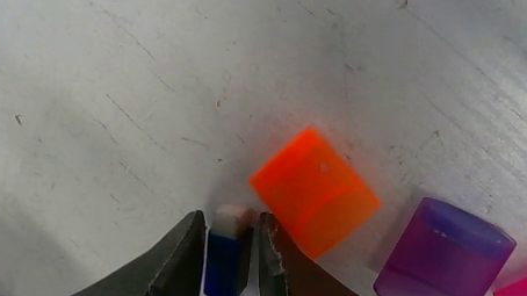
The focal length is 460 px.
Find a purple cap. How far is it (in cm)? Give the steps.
Location: (444, 251)
Edges: (398, 239), (486, 290)
Size in the image = √((486 - 398)² + (290 - 239)²) = 102 px
True size ≈ 2.6 cm
Depth = focal length × true size / size in the image = 460 × 2.6 / 102 = 11.7 cm
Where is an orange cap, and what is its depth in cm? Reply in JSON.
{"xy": [313, 190], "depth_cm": 13.3}
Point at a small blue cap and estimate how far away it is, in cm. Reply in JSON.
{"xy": [223, 262], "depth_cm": 14.6}
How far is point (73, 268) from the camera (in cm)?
18.7
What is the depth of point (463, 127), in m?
0.12
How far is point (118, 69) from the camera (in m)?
0.16
